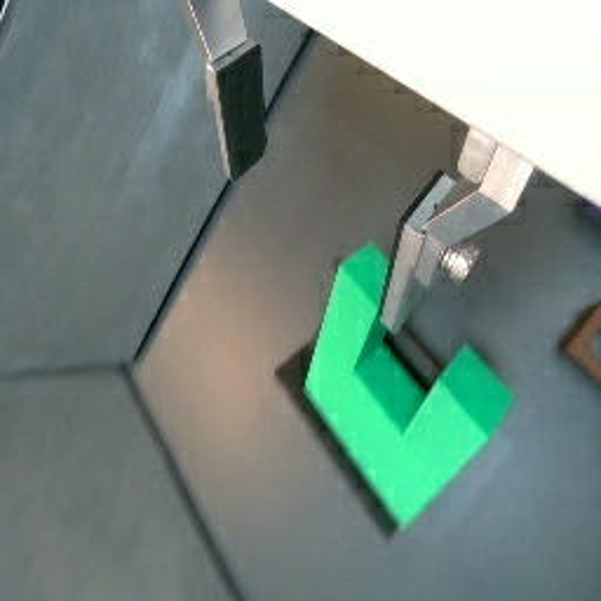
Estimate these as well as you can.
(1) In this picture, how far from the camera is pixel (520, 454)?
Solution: The camera is 9.5 in from pixel (520, 454).
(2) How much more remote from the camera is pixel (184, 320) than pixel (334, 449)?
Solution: Around 4.7 in deeper.
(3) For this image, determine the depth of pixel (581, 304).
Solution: About 9.2 in from the camera.
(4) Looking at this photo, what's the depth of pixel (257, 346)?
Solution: I'd say 13.4 in.
